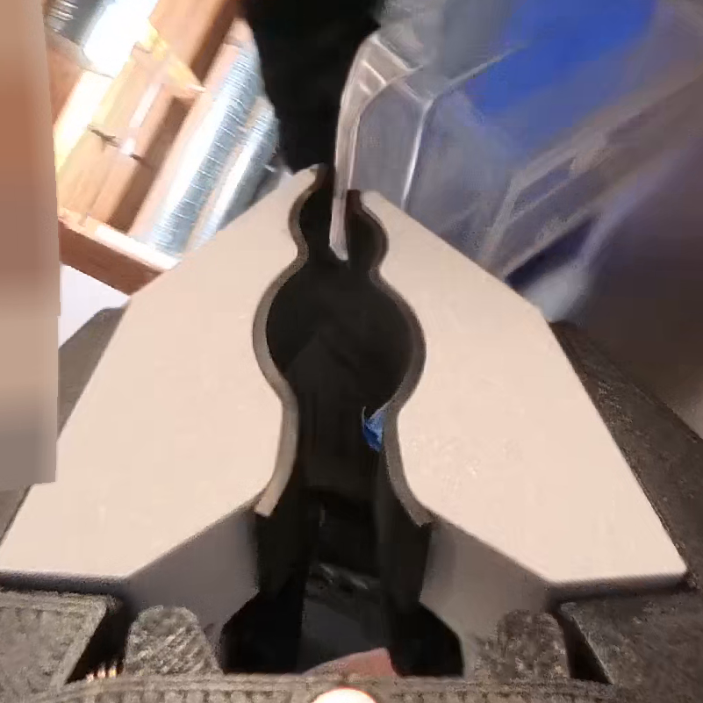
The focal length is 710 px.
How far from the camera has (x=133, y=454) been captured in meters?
0.078

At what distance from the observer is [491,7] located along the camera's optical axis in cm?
15.1

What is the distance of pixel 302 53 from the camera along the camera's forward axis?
408 millimetres

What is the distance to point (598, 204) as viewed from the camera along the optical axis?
0.176m

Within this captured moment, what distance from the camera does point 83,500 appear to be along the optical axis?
0.074 meters

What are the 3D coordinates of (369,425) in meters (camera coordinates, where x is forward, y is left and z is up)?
(0.424, -0.010, -0.039)

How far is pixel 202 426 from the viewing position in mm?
81

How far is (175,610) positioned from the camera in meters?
0.065

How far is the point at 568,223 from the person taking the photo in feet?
0.576

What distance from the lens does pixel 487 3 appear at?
15.1cm
